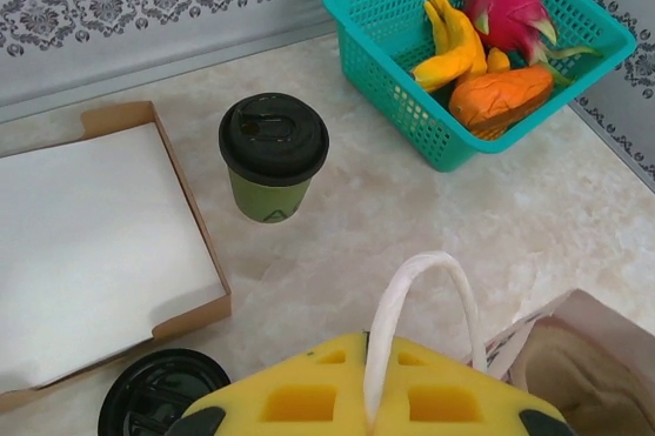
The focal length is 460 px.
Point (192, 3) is 2 in above the work surface.
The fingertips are 13 in off the work surface.
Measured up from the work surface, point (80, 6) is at 3 in.
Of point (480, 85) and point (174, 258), point (480, 85) is higher.
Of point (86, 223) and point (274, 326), point (86, 223) is higher.
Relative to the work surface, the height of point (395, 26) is 1 in.
